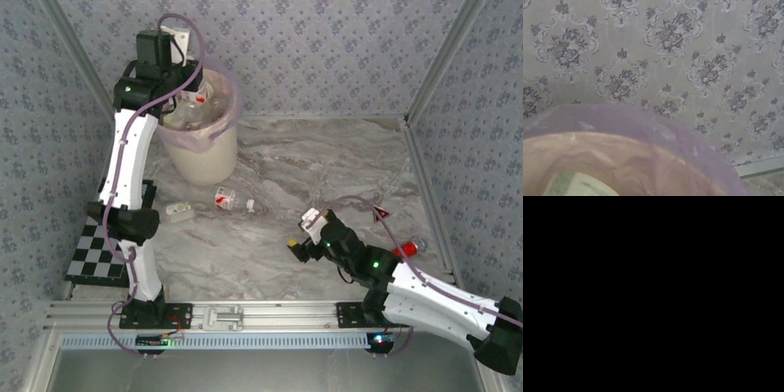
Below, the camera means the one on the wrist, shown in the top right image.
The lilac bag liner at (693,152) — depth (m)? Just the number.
0.258

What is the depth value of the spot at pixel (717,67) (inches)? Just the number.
17.4

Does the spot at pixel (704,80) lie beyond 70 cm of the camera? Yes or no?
no

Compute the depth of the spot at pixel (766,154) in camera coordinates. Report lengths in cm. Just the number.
64.0

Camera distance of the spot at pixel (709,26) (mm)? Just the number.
393

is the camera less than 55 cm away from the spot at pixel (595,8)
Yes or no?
yes

